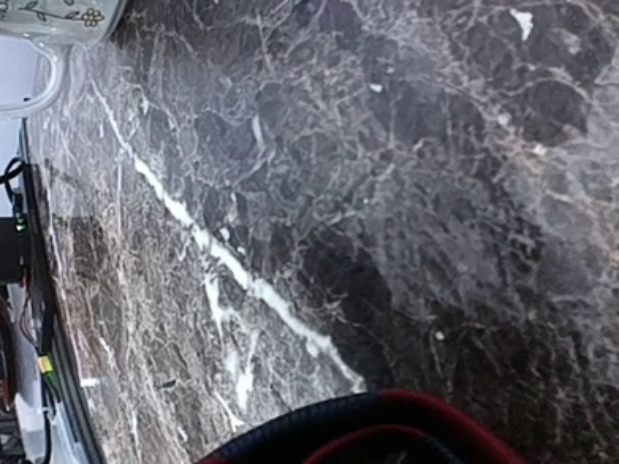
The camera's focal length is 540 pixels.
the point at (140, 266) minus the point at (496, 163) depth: 14 cm
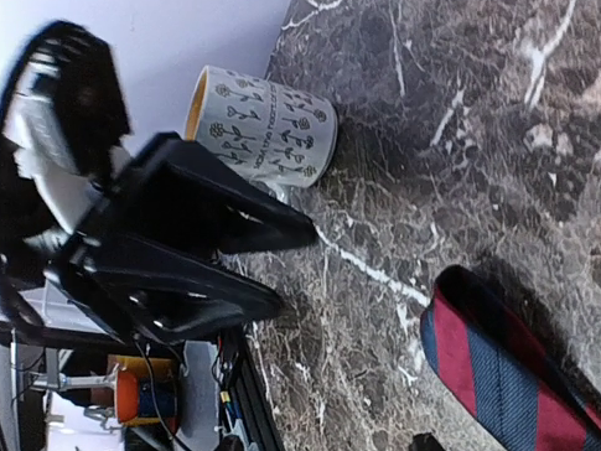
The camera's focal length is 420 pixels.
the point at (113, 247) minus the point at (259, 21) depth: -43 cm
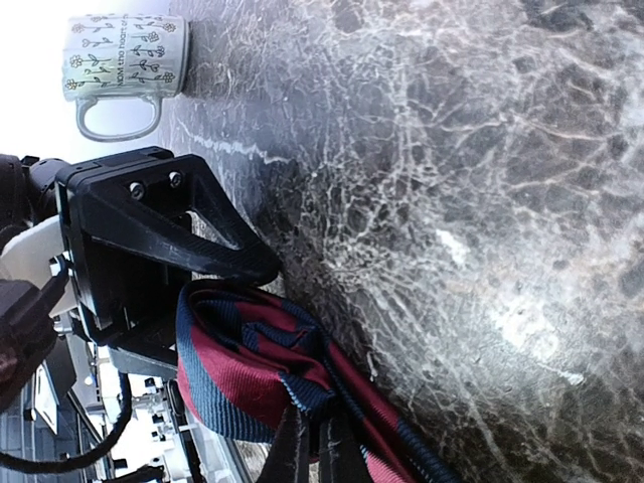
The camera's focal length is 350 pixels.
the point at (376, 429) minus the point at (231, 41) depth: -8 cm
